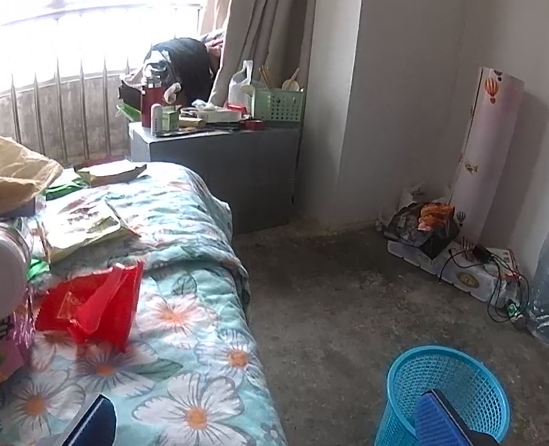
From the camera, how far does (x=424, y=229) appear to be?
1.22 m

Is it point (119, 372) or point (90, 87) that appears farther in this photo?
point (90, 87)

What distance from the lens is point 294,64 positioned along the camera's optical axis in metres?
1.51

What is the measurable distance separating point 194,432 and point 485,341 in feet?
3.62

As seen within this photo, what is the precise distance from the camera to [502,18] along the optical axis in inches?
46.79

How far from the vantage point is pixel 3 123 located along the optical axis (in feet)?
6.08

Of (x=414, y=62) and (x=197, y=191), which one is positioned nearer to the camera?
(x=197, y=191)

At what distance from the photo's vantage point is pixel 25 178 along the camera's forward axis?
0.30 m

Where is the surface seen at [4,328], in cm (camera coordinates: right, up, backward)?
(-21.3, -7.2, -22.8)

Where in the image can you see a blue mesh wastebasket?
(436, 379)

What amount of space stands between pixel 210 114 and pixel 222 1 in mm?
1262

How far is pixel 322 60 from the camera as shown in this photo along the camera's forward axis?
1.39 m

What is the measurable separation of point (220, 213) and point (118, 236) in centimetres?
40.0

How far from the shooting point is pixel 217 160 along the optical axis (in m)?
1.26

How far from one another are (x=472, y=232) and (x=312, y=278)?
0.70 meters

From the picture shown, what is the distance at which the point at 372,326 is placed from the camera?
1030 mm

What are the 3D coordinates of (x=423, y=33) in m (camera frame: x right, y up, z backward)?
(0.592, 0.796, -1.289)

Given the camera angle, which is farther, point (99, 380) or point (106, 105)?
point (106, 105)
